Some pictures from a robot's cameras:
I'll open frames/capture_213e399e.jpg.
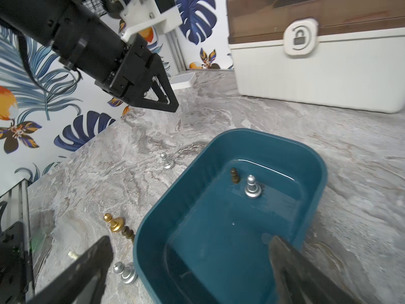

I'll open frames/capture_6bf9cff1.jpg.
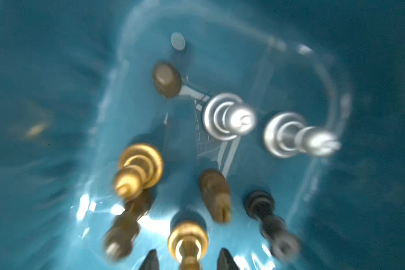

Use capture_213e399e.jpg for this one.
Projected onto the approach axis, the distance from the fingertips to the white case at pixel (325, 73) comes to 28 centimetres.
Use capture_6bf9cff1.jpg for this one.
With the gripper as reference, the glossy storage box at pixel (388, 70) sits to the right.
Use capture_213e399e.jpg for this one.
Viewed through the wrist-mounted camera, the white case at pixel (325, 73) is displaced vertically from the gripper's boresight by 6 centimetres up.
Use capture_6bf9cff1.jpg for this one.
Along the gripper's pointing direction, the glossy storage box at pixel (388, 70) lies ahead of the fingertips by 4 centimetres.
